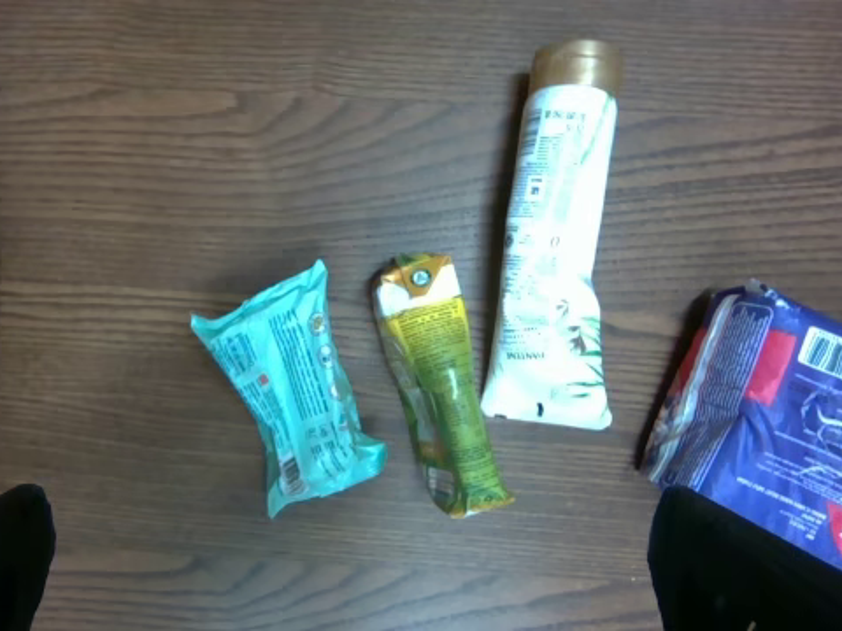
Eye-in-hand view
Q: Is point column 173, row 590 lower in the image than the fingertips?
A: yes
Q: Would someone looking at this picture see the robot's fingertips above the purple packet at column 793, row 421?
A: no
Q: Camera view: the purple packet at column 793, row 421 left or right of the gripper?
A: right
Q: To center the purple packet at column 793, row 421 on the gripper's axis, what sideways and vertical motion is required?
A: right: 0.23 metres and down: 0.10 metres
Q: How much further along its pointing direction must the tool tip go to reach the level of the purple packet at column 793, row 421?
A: 0.16 metres
